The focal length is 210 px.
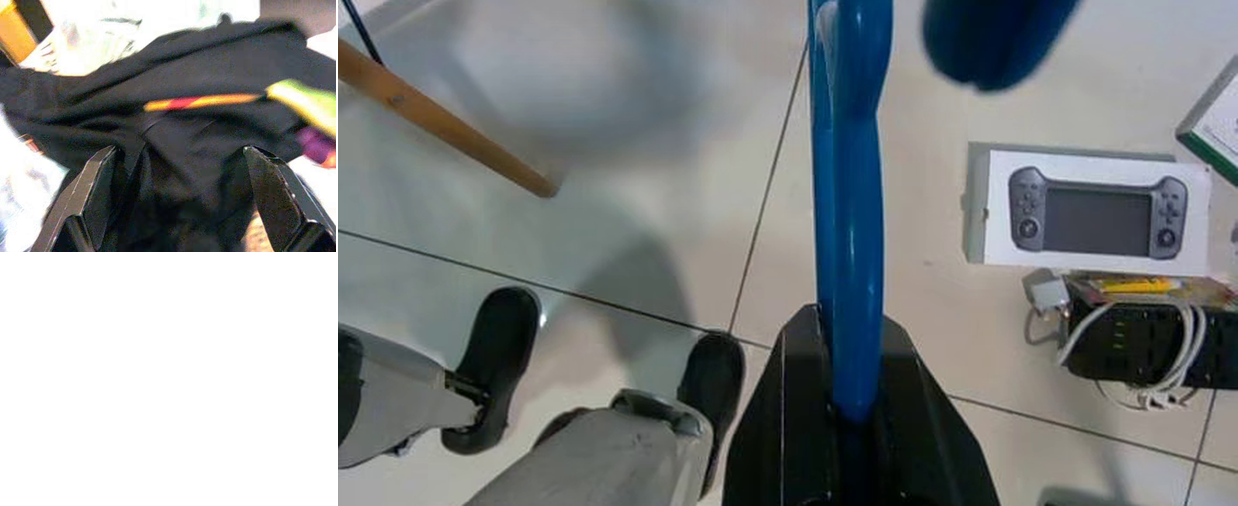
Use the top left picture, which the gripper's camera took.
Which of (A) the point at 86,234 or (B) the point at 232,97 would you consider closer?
(A) the point at 86,234

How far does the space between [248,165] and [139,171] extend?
0.052 meters

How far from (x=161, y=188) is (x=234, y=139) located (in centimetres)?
4.3

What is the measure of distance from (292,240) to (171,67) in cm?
8.9

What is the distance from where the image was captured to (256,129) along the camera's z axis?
0.341 feet

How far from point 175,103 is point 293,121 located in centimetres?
5.8

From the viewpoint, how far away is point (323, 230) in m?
0.062

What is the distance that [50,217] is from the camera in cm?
6.4

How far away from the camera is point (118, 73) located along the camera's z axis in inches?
4.58

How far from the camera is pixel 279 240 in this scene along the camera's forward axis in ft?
0.250

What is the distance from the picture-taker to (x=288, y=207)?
72 mm

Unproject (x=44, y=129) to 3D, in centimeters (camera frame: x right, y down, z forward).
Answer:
(-7.2, 0.3, 12.2)

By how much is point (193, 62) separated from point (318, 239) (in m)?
0.089

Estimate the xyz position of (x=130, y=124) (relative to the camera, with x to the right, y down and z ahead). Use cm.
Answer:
(-1.9, 0.0, 10.7)

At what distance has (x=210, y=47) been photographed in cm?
11.7

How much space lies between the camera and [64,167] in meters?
0.126

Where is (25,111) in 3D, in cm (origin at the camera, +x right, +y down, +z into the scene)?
(-9.1, -0.8, 13.4)

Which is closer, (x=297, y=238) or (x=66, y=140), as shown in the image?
(x=297, y=238)

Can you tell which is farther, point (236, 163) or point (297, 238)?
point (236, 163)

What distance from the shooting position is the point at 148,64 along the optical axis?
0.115m

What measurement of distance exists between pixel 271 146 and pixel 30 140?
5.64 inches
